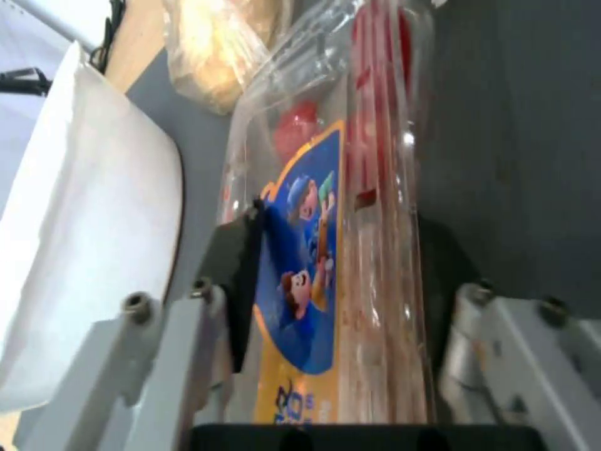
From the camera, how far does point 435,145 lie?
0.461ft

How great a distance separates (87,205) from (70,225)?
1.3cm

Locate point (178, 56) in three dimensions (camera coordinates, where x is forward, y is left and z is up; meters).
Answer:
(0.213, 0.087, 0.088)

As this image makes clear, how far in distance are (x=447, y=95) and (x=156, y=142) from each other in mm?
220

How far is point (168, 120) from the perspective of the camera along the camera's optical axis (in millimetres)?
321

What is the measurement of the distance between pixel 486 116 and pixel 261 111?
0.110 meters

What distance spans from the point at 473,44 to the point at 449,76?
0.045 ft

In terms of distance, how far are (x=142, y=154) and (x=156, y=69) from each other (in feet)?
0.677

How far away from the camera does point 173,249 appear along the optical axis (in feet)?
0.784

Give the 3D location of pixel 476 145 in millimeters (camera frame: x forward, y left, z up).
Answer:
(129, -74, 25)

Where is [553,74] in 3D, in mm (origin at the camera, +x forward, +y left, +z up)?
(117, -97, 43)

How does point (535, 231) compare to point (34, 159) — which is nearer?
point (535, 231)

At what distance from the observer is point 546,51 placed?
0.120 m

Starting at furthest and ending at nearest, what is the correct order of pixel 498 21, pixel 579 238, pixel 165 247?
pixel 165 247
pixel 498 21
pixel 579 238

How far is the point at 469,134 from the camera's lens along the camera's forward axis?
13.2cm

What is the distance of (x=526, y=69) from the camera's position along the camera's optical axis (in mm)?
123

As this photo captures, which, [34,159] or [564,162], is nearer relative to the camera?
[564,162]

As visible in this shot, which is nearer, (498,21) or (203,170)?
(498,21)

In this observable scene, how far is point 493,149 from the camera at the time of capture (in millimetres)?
125

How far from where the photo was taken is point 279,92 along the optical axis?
0.166 m

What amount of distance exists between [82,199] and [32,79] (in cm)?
65.6

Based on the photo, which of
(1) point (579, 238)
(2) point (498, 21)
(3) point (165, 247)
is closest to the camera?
(1) point (579, 238)

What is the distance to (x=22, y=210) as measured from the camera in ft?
0.996
